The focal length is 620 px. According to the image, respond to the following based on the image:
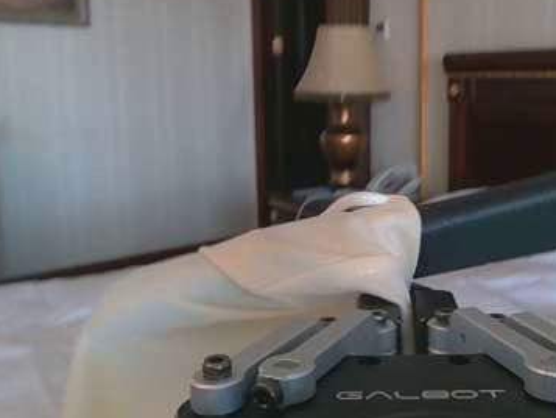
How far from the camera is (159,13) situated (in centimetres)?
359.1

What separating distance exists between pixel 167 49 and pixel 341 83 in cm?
145.3

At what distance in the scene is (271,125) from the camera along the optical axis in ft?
12.84

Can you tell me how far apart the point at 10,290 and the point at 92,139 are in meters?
2.09

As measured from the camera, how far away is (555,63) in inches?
76.82

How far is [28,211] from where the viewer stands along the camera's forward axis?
344.7 cm

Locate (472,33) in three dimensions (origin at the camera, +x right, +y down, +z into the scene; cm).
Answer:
(77.4, -69.8, 232.4)

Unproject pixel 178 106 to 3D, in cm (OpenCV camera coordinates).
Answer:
(-58.1, -61.3, 374.7)

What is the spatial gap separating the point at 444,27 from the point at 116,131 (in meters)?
1.98

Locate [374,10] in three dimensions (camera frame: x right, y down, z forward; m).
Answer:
(0.459, -0.946, 2.830)

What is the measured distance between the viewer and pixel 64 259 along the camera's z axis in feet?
11.74

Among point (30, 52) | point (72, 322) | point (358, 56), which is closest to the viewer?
point (72, 322)

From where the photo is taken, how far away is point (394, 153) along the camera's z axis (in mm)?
2838

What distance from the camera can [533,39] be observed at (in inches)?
81.89

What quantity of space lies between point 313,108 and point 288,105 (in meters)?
0.17

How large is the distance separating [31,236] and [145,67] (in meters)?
1.09

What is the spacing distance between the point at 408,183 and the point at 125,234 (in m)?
1.86

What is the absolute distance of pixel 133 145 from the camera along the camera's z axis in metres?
3.65

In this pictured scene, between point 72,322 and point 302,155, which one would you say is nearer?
point 72,322

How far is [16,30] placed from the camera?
10.677 feet

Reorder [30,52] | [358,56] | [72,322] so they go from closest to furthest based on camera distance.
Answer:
[72,322] → [358,56] → [30,52]

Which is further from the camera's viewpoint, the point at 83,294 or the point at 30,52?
the point at 30,52

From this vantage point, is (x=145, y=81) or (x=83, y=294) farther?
(x=145, y=81)
